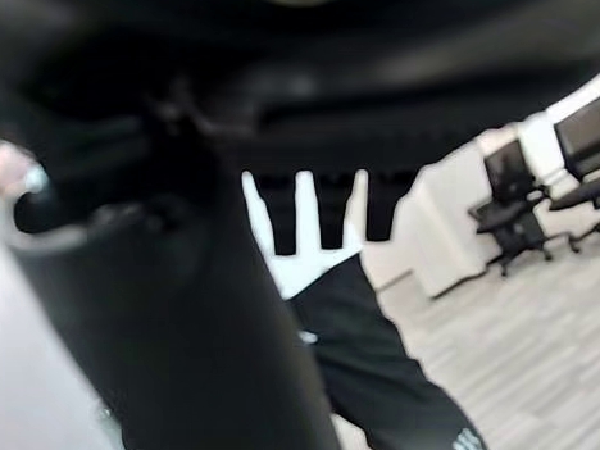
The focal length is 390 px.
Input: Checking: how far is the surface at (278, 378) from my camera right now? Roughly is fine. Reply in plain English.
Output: Depth: 7 cm.
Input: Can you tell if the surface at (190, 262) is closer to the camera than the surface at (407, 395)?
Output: Yes
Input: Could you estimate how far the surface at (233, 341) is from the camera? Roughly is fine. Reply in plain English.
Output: The camera is 7 cm from the surface at (233, 341).
